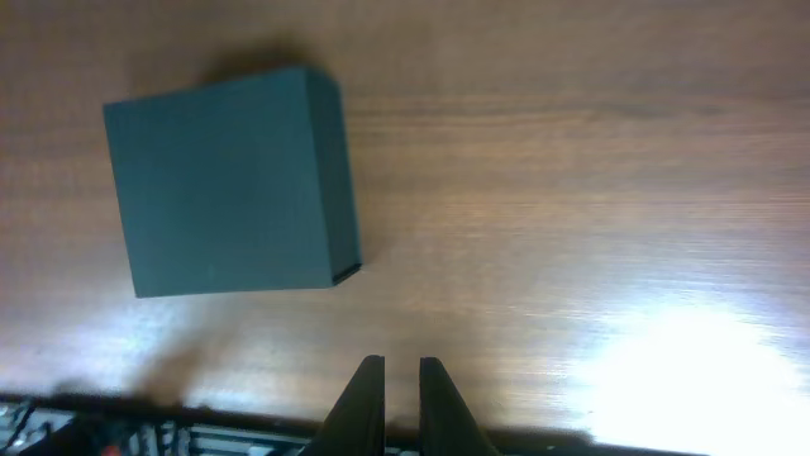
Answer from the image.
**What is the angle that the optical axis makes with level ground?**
76°

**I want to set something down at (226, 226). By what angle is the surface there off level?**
0°

